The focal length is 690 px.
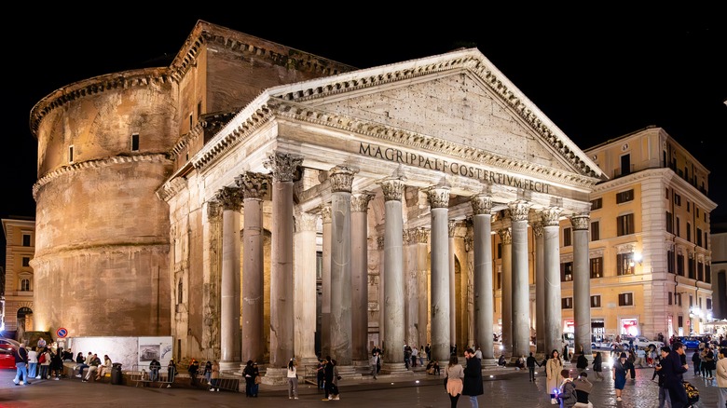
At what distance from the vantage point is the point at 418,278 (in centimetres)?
2848

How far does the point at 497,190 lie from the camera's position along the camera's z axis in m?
24.2

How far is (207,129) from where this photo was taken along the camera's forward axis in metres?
24.8

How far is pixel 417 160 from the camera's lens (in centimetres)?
2197

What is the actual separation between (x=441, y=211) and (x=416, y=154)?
2065 mm

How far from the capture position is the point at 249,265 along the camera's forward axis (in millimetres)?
20000

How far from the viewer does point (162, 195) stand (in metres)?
28.9

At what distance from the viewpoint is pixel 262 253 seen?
20391 mm

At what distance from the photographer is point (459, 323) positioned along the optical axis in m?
31.1

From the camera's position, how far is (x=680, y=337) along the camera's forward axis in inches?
1446

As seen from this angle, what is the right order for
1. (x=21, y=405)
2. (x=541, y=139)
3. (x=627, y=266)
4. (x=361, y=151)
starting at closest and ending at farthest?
(x=21, y=405) → (x=361, y=151) → (x=541, y=139) → (x=627, y=266)

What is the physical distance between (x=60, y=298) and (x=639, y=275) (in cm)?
2971

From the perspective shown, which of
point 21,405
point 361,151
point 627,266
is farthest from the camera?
point 627,266

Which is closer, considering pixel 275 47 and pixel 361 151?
pixel 361 151

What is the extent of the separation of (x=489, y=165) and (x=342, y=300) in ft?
25.7

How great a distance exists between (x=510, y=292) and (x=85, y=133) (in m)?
20.1

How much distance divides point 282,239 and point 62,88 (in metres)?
18.9

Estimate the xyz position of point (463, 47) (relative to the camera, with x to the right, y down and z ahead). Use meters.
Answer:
(3.39, -5.28, 23.30)

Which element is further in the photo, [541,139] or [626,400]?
[541,139]

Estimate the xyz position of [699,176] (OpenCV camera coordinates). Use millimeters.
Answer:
(22295, -1824, 45688)

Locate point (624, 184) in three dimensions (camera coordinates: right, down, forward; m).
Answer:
(15.01, -1.10, 39.53)

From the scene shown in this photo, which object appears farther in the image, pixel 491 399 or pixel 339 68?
pixel 339 68

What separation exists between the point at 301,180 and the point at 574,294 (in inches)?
455
